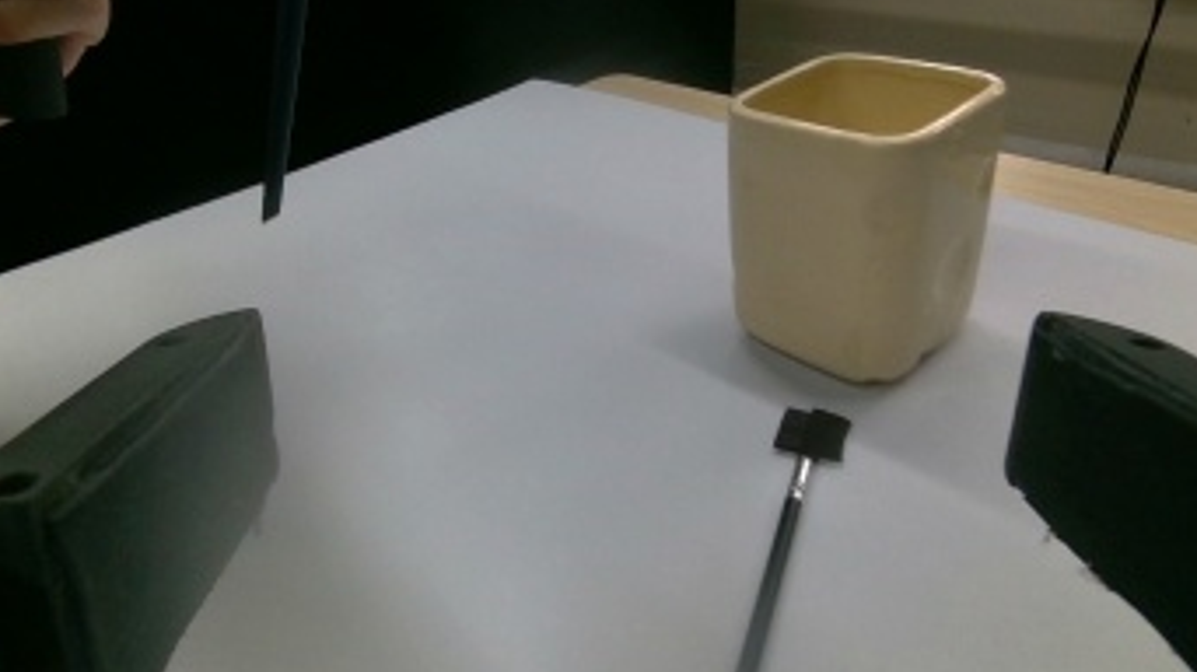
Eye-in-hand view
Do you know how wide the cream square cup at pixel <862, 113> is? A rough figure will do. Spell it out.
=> ten centimetres
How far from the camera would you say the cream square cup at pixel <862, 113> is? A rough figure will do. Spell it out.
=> thirty-three centimetres
